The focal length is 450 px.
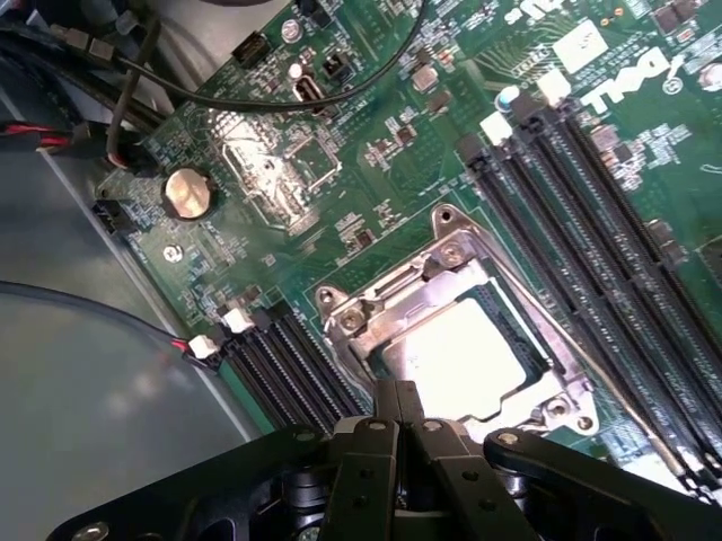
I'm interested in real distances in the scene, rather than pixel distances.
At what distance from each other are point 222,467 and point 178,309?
0.393ft

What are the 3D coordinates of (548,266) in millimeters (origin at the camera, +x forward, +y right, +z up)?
(158, 67, 3)

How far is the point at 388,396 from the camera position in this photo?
0.138m

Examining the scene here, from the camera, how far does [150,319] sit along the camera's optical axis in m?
0.186

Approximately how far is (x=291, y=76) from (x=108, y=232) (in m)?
0.103

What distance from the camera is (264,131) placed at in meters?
0.173

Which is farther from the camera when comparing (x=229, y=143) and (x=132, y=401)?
(x=229, y=143)

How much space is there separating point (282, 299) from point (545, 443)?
114 mm

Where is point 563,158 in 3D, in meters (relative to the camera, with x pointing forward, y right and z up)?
(0.150, 0.069, 0.040)

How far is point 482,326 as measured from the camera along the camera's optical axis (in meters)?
0.162

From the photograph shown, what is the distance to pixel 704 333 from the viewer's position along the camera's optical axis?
15.1cm

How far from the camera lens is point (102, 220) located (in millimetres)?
186

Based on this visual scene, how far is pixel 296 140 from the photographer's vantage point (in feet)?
0.562

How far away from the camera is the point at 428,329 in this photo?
16.7 centimetres

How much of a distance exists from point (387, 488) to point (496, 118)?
0.112 m

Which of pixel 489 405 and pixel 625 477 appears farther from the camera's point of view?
pixel 489 405

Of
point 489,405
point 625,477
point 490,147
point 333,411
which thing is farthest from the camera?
point 333,411

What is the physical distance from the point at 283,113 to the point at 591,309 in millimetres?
135

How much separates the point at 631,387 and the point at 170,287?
0.189m

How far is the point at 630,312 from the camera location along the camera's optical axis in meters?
0.155

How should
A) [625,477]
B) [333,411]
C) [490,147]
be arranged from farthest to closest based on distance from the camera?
[333,411]
[490,147]
[625,477]

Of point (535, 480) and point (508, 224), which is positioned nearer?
point (535, 480)

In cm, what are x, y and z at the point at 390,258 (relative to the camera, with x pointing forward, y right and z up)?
(17.2, 1.2, 0.7)
